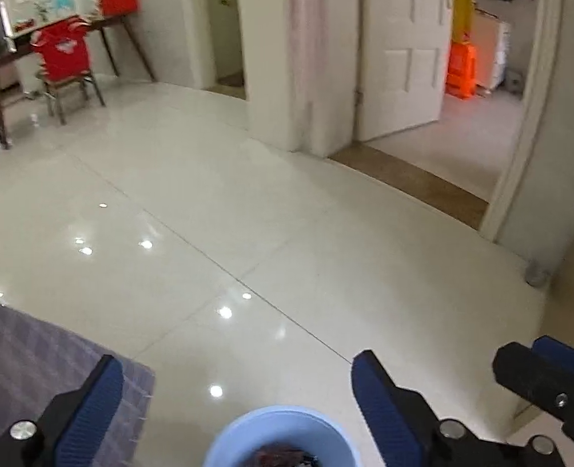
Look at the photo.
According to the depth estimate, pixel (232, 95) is 7.6 ft from the camera.
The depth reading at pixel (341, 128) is 5.4 ft.
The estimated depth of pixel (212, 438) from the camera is 2.2 ft.
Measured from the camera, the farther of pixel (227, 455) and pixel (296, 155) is pixel (296, 155).
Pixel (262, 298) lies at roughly 3.3 ft from the camera.
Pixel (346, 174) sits 5.0 ft from the camera.
